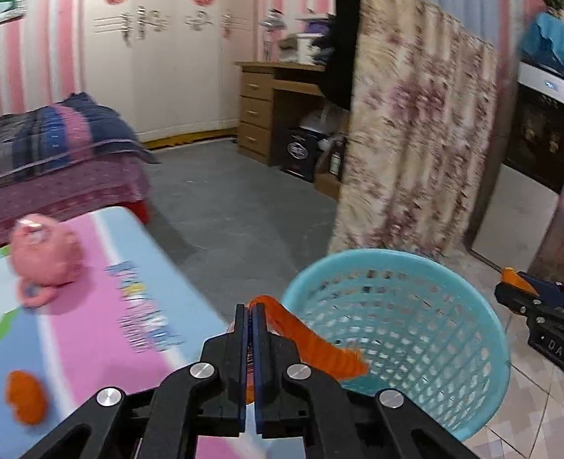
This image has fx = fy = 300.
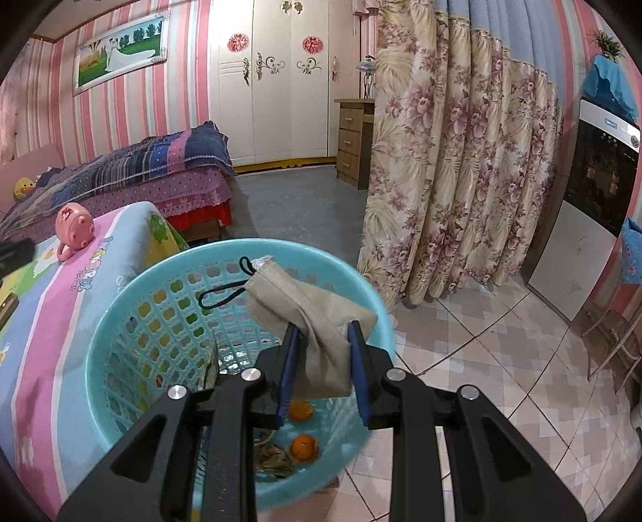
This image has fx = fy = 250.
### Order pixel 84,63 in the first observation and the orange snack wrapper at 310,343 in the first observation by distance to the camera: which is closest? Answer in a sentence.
Pretty sure it's the orange snack wrapper at 310,343 in the first observation.

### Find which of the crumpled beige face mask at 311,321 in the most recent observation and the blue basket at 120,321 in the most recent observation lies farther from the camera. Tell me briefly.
The blue basket.

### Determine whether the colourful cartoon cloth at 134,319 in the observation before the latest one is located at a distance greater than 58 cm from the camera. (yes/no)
No

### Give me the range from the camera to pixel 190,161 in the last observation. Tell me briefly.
Estimated at 88.6 cm.

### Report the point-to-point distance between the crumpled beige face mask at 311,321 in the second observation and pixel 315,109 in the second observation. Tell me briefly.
Estimated: 263.2 cm.

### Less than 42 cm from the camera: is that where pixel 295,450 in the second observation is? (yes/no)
Yes

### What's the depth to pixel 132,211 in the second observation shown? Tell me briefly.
37.0 cm or so.

